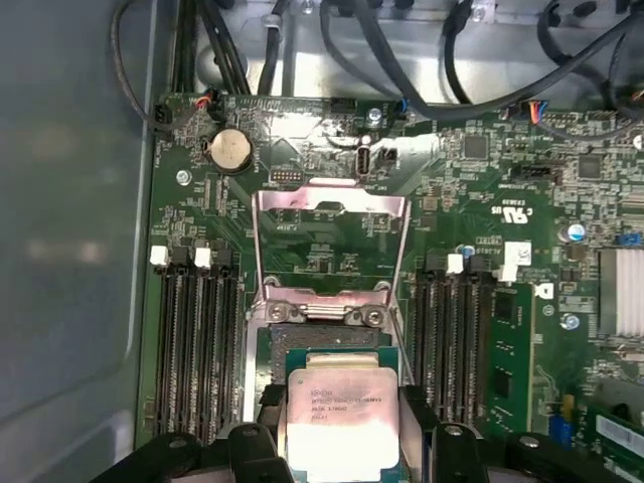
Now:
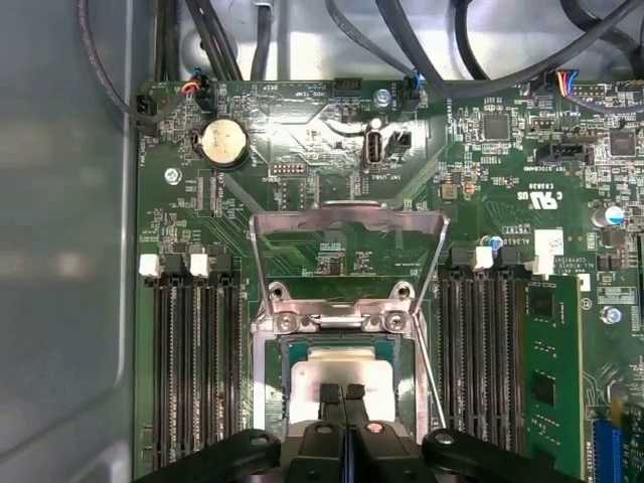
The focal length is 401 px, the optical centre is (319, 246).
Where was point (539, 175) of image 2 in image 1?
[512, 192]
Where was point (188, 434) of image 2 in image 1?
[186, 407]
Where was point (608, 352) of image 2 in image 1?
[565, 355]
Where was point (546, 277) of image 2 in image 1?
[509, 283]
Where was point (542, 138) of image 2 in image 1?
[517, 159]
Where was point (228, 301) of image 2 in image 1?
[227, 291]
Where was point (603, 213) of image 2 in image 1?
[566, 230]
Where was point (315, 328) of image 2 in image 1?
[303, 319]
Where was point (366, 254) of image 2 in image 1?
[352, 255]
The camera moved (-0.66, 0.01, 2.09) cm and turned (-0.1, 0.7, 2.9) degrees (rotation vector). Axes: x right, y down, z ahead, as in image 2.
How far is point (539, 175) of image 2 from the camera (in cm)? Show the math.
In image 1: (512, 192)
Lens distortion: small
Without the rotation = (512, 192) rotated by (0.1, -0.7, -2.9) degrees = (503, 182)
Parallax in x = 503 - 539 = -36 px
Pixels from centre = 503 - 319 = 184 px
Depth = (focal length * move right - pixels from centre * move ahead) / parallax = (401 * (-0.66) - 184 * 2.09) / (-36) = (-264.66 - 384.56) / (-36) = -649.22 / (-36) = 18.0 cm
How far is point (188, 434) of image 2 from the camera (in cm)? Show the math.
In image 1: (186, 407)
Lens distortion: small
Without the rotation = (186, 407) rotated by (0.1, -0.7, -2.9) degrees = (189, 413)
Parallax in y = 413 - 434 = -21 px
Pixels from centre = 413 - 246 = 167 px
Depth = (focal length * move down - pixels from centre * move ahead) / parallax = (401 * 0.01 - 167 * 2.09) / (-21) = (4.01 - 349.03) / (-21) = -345.02 / (-21) = 16.4 cm
